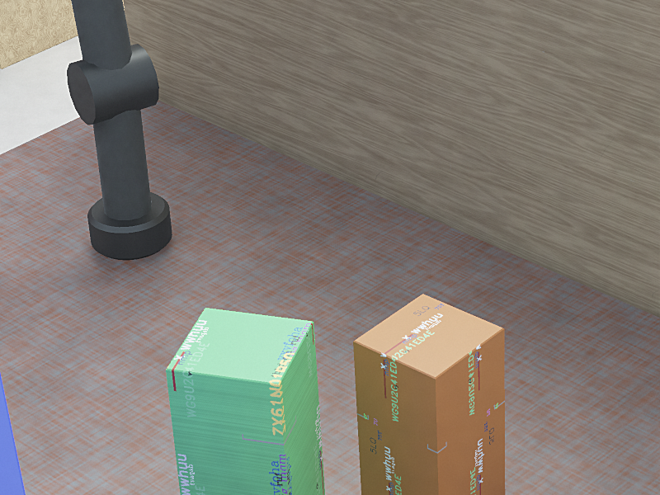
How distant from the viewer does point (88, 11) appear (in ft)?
5.384

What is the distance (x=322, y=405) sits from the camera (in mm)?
1540

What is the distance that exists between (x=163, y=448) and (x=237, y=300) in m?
0.213

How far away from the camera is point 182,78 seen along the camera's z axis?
6.492 feet

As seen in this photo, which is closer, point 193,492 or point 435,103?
point 193,492

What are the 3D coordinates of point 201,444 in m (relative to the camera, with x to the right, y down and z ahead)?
(-0.083, 0.127, 1.245)

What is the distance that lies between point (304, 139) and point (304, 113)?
0.095 ft

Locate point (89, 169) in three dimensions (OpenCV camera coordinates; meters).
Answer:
(-0.237, -0.077, 1.894)

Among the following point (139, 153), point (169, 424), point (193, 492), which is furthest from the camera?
point (139, 153)

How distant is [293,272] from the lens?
1712 millimetres

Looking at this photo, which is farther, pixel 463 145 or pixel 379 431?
pixel 463 145

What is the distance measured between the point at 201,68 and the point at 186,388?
774 millimetres

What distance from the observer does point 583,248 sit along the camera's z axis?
1.663 meters

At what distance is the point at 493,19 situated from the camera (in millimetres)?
1625

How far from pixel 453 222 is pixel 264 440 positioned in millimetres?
583

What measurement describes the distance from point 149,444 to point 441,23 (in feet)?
1.487

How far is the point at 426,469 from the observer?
1.267 meters

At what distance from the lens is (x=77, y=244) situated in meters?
1.773

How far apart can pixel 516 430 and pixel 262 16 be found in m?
0.543

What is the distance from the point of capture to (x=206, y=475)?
1258 millimetres

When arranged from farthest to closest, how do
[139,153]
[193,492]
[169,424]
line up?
1. [139,153]
2. [169,424]
3. [193,492]

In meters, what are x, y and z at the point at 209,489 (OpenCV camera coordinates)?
(-0.079, 0.159, 1.263)
